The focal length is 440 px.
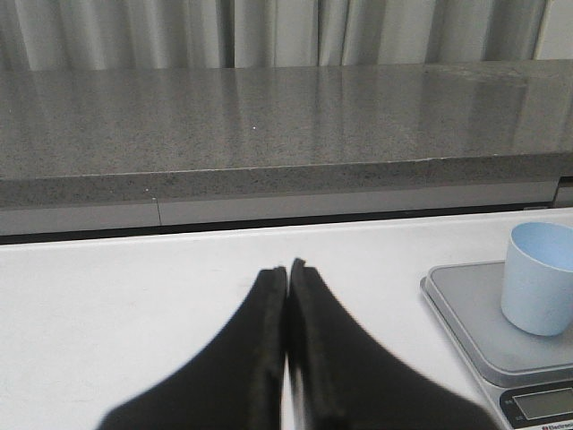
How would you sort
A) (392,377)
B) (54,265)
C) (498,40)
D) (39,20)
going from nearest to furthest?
1. (392,377)
2. (54,265)
3. (39,20)
4. (498,40)

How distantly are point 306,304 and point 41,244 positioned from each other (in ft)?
1.955

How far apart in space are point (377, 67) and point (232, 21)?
1.256 feet

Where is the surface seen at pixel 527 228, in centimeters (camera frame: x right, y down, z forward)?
(22.0, 3.1, 40.5)

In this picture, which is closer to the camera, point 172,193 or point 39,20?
point 172,193

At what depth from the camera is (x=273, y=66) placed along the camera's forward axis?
1154 millimetres

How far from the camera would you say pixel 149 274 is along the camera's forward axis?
0.534m

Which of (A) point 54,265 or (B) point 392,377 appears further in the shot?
(A) point 54,265

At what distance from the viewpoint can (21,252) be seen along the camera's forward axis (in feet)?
1.881

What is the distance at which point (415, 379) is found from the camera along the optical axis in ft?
0.221

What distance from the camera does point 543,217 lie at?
654mm

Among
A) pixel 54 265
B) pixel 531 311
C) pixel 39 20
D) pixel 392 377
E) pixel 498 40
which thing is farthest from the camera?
pixel 498 40

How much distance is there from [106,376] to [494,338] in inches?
13.92

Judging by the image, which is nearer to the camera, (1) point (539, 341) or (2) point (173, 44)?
(1) point (539, 341)

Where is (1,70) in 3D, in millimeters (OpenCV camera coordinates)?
(-697, -304, 1078)

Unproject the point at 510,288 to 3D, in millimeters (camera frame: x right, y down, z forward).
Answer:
(200, 83, 397)

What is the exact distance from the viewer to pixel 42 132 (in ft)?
2.293

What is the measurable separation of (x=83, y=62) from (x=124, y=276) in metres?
0.760

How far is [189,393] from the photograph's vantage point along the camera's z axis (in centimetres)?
6.4

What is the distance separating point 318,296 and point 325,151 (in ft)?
1.749

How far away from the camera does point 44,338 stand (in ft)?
1.460

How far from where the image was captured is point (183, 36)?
3.657 feet

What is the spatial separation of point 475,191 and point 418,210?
88 millimetres
